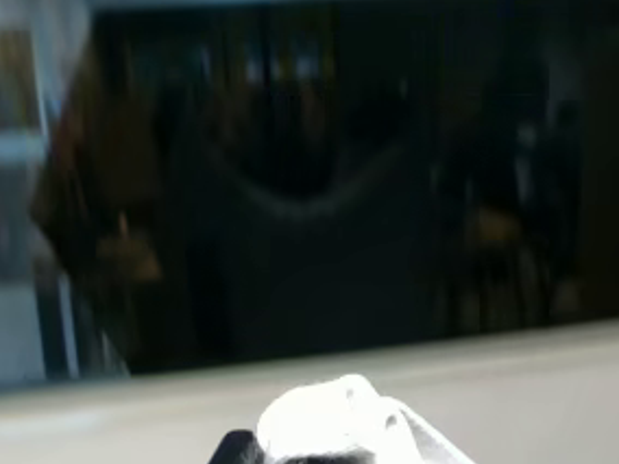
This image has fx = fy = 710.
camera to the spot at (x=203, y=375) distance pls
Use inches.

That's 33.1 in.

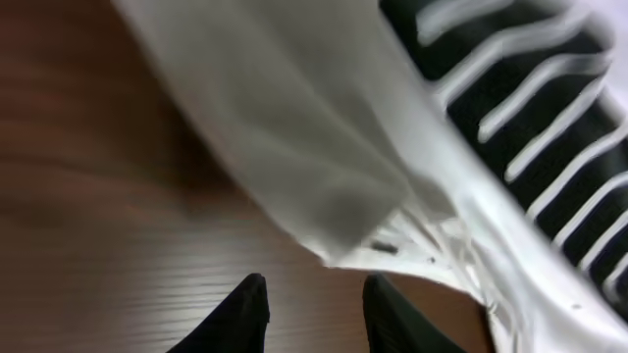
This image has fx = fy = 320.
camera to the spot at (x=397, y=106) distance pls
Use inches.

That's 5.6 in.

